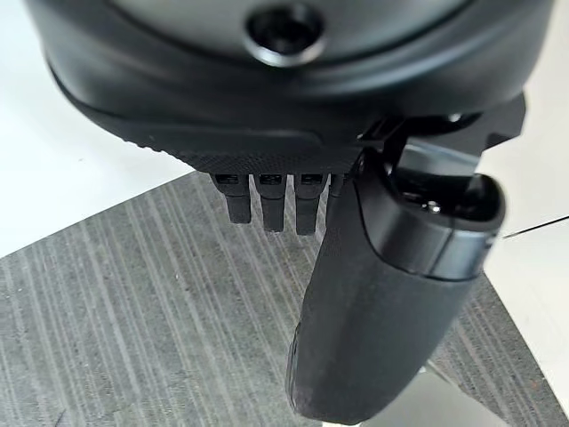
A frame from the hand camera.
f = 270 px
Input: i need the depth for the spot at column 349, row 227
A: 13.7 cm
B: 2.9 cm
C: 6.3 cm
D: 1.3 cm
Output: C
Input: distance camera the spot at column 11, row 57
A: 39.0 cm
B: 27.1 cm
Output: B
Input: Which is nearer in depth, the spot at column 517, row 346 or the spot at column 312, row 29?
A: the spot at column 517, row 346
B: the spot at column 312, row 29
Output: B
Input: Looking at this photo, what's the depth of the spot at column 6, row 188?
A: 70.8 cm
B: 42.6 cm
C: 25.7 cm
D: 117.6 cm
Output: B
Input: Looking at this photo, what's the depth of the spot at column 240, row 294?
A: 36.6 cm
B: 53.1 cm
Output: B
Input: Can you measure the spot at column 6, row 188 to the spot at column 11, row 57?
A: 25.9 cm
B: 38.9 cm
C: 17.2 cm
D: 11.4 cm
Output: A
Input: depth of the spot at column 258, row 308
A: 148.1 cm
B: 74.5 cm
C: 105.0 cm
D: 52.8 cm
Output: D
